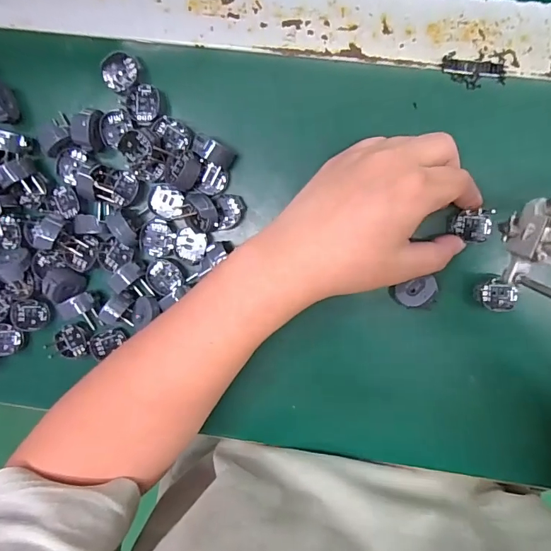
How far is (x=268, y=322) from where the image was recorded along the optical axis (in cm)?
25.5

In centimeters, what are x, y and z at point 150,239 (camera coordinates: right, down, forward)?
(-9.4, -2.7, 31.6)

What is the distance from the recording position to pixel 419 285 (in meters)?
0.296

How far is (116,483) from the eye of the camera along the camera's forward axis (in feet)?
0.875

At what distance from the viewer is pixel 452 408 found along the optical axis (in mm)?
333

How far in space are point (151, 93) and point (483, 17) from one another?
23.7 centimetres

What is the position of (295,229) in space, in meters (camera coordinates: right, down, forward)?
(0.012, -0.028, 0.253)

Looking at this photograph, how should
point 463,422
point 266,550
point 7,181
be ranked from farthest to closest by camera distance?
point 463,422
point 7,181
point 266,550

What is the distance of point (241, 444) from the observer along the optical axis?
335 mm

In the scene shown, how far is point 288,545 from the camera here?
246 millimetres

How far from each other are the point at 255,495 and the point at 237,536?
0.040 meters

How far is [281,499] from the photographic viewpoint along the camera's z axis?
28.0 centimetres

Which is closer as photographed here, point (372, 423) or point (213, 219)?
point (213, 219)

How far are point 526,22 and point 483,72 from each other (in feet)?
0.139

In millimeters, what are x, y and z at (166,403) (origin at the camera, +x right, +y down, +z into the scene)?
(-70, 83, 270)

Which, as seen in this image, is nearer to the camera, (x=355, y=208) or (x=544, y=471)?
(x=355, y=208)

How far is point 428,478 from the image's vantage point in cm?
34.3

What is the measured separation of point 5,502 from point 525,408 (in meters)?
0.351

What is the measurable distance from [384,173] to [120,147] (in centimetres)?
18.4

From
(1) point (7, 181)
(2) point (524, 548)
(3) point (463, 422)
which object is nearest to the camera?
(2) point (524, 548)

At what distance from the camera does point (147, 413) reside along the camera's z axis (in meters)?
0.264

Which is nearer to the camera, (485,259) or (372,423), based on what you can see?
(485,259)
